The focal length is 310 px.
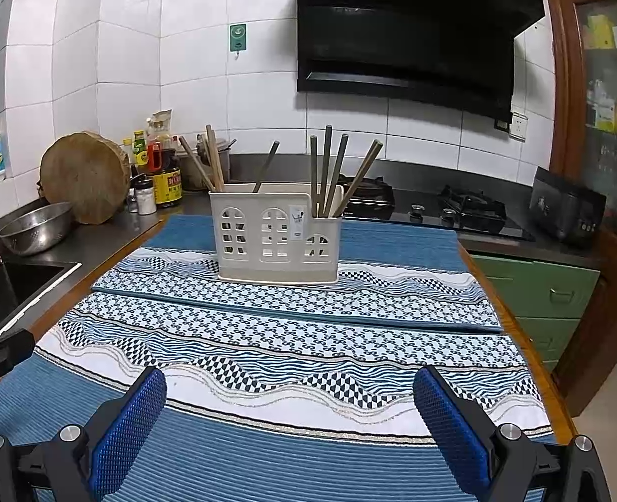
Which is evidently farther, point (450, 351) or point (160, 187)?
point (160, 187)

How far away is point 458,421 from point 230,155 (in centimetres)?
131.4

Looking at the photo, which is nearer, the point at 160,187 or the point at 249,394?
the point at 249,394

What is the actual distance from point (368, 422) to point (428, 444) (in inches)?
2.51

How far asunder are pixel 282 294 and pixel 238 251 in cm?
9.5

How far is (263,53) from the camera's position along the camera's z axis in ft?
3.52

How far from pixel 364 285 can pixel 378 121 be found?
3.063 feet

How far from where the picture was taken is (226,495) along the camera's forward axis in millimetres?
180

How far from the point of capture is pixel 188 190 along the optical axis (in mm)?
1115

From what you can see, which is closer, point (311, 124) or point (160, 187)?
point (160, 187)

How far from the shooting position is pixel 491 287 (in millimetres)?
492

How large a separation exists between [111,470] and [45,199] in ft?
3.82

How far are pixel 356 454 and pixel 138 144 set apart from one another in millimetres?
1116

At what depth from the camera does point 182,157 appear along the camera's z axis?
1.04 m

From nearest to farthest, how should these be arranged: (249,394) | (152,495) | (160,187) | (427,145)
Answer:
(152,495), (249,394), (160,187), (427,145)

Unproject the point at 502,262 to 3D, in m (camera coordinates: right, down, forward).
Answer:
(0.577, 0.021, 0.782)

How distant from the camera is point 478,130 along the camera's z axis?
111.6cm

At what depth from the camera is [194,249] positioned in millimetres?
592

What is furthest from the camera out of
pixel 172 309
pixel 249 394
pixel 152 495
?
pixel 172 309

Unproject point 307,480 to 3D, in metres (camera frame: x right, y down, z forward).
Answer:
(0.002, 0.185, 0.199)

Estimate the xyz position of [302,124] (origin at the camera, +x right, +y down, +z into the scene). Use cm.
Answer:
(-2.0, -52.4, 119.3)

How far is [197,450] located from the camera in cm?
21.6

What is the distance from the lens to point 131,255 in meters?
0.55
